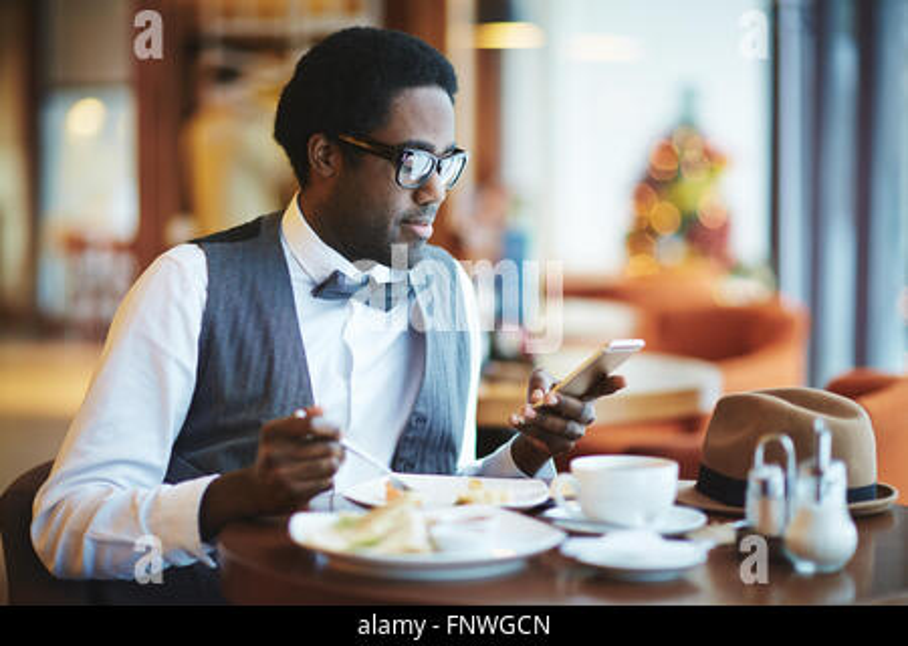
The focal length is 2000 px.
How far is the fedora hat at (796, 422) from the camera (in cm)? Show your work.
Edges: (686, 495), (896, 493)
Real span: about 20.8 cm
Span in pixels = sqrt((896 - 686)^2 + (495 - 493)^2) = 210 px
Depth = focal length * real span / span in pixels = 2000 * 20.8 / 210 = 198.1 cm
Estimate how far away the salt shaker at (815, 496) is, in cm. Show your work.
Edges: (820, 419), (820, 574)
Real span: about 13.7 cm
Span in pixels = 574 - 419 = 155 px
Depth = focal length * real span / span in pixels = 2000 * 13.7 / 155 = 176.8 cm
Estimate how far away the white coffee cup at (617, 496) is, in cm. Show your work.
Edges: (556, 481), (677, 489)
Real span: about 11.2 cm
Span in pixels = sqrt((677 - 556)^2 + (489 - 481)^2) = 121 px
Depth = focal length * real span / span in pixels = 2000 * 11.2 / 121 = 185.1 cm
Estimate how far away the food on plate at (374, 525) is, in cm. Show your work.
Edges: (327, 531), (427, 523)
Real span: about 9.0 cm
Span in pixels = sqrt((427 - 327)^2 + (531 - 523)^2) = 100 px
Depth = focal length * real span / span in pixels = 2000 * 9.0 / 100 = 180.0 cm
